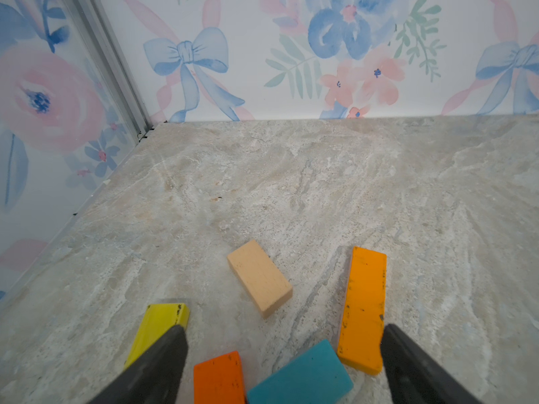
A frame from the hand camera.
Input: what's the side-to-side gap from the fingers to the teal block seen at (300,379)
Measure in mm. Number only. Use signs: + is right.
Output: 9
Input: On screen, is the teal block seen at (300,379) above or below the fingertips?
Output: below
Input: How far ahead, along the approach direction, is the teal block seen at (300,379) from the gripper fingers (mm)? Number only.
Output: 16
